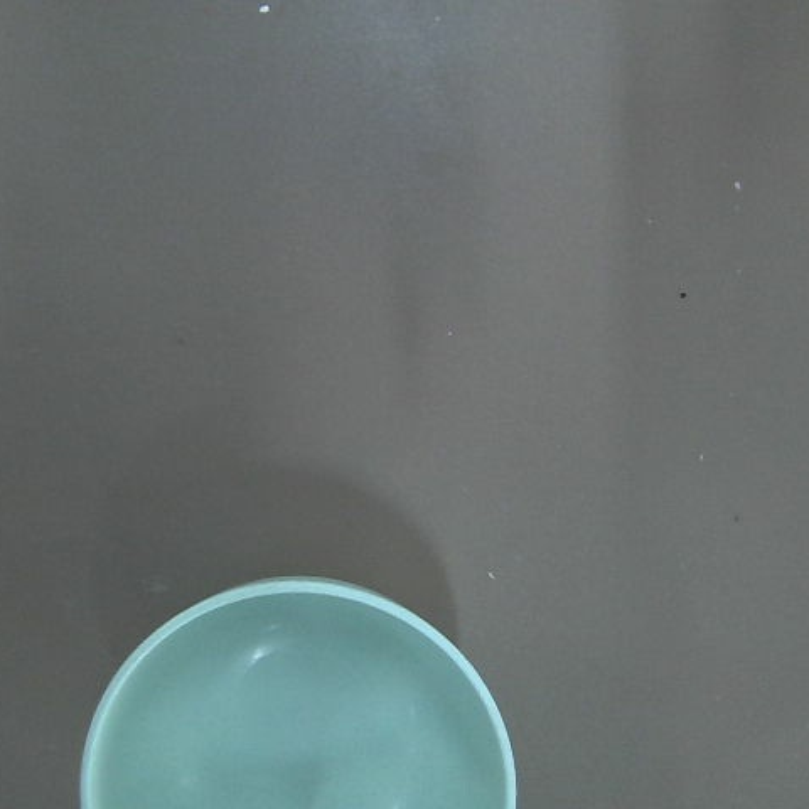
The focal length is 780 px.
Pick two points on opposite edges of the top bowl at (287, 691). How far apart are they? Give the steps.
Real size ≈ 11.7 cm
Edge pixels: (105, 693), (487, 693)
Apparent size = 487 − 105 = 382 px
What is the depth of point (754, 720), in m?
0.294
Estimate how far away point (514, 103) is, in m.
0.279
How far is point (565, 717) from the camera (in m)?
0.295
